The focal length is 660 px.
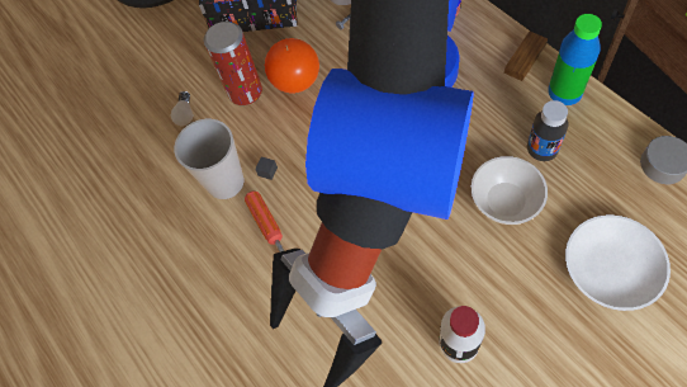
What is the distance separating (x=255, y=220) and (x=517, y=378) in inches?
14.79

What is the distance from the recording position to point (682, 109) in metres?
1.93

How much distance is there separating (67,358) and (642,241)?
721 millimetres

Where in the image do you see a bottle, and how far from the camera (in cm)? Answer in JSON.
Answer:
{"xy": [576, 61], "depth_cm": 82.5}

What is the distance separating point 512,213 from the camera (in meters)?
0.85

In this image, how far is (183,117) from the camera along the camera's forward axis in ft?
3.08

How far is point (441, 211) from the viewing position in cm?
43.8

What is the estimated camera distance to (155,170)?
93.4cm

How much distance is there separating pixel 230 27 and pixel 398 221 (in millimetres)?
497

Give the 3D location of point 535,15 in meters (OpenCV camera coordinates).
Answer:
(0.630, -0.584, 2.124)

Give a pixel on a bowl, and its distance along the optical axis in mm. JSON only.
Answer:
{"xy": [508, 190], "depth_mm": 863}

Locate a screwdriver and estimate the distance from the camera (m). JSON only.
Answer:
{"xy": [264, 218], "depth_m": 0.861}

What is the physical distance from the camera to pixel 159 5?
106.2 cm

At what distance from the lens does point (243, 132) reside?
3.106ft

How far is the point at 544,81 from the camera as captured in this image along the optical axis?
934 millimetres

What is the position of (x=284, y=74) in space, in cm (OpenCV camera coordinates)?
(-8.3, -16.7, 91.1)
